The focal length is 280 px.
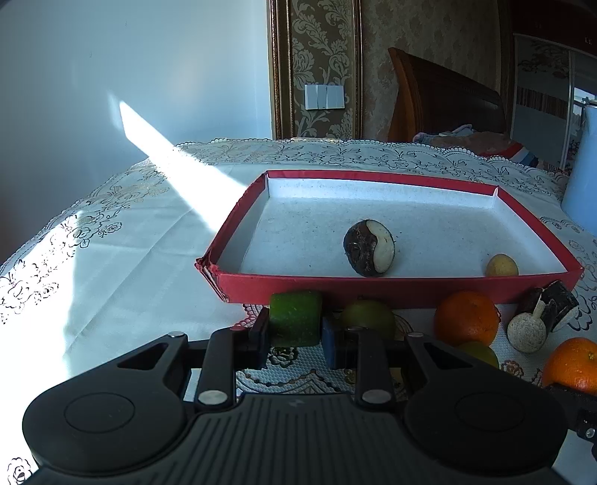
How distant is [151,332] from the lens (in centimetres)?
16.4

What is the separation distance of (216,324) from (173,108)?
0.758 m

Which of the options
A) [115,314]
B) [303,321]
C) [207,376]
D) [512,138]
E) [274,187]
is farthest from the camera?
[512,138]

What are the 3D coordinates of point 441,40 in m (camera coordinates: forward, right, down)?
(1.140, 0.874, -1.239)

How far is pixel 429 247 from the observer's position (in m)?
0.240

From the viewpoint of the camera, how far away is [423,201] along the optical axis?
31.7 centimetres

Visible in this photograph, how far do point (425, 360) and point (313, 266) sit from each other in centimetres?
15.3

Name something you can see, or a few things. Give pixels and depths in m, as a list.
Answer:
- dark half-peeled fruit (368, 247): 0.189 m
- small yellow fruit (501, 265): 0.176 m
- wooden bed headboard (444, 100): 1.187 m
- green fruit (295, 316): 0.130 m

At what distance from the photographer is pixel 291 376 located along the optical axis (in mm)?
143

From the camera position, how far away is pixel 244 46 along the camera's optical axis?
677mm

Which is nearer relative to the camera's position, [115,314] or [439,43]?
[115,314]

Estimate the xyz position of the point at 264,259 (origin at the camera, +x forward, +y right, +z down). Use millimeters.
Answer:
(231, -25, 9)

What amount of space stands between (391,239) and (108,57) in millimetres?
845

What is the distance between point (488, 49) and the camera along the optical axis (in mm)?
1494

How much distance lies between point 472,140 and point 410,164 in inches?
40.97

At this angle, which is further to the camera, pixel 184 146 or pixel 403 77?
pixel 403 77

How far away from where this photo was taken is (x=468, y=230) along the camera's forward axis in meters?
0.262

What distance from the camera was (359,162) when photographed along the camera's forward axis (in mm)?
465
